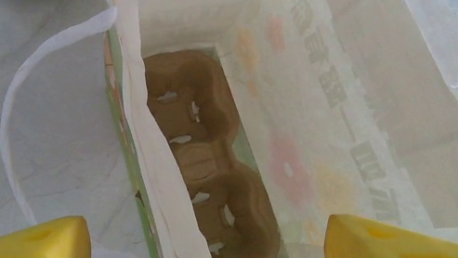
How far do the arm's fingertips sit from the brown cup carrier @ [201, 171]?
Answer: approx. 0.246 m
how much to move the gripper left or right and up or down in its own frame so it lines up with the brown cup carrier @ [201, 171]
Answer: 0.003 m to the left; 0.137 m down
